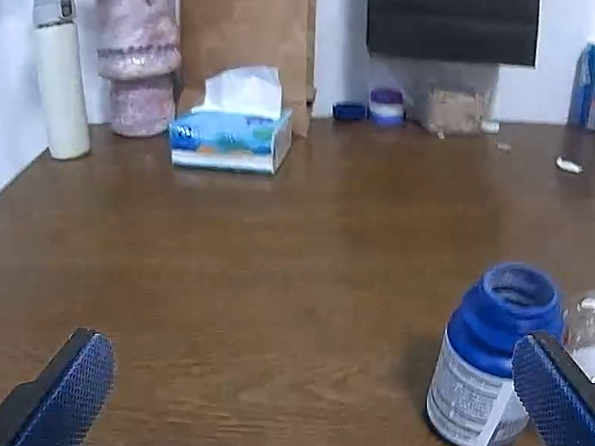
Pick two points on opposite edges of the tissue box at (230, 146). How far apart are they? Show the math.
Real size ~ 7.1 cm
Opposite edges: (230, 113), (231, 170)
Apparent size = sqrt((231 - 230)**2 + (170 - 113)**2) = 57 px
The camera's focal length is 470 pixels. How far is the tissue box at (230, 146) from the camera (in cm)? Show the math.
Depth = focal length * real size / apparent size = 470 * 7.1 / 57 = 58.5 cm
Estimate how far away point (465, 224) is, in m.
0.473
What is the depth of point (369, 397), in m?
0.274
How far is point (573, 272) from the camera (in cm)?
39.0
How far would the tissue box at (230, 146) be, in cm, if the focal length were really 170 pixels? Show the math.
Depth = focal length * real size / apparent size = 170 * 7.1 / 57 = 21.2 cm
